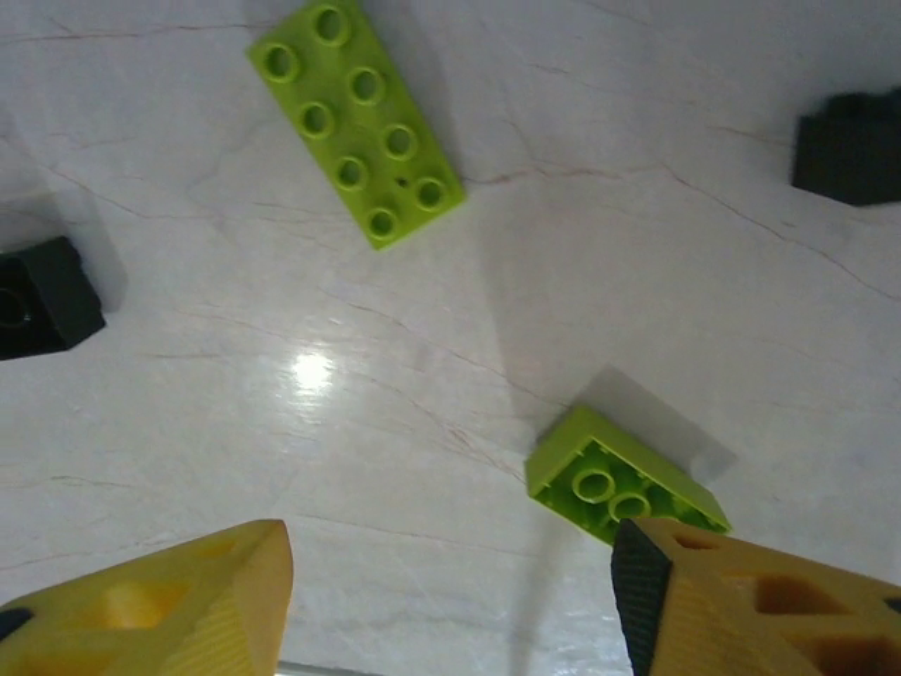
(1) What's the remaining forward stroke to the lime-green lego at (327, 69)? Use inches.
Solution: Approximately 3.6 inches.
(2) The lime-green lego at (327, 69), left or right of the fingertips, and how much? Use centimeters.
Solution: For the lime-green lego at (327, 69): 3.2 centimeters left.
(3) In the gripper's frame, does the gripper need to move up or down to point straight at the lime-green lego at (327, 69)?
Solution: The gripper should go up.
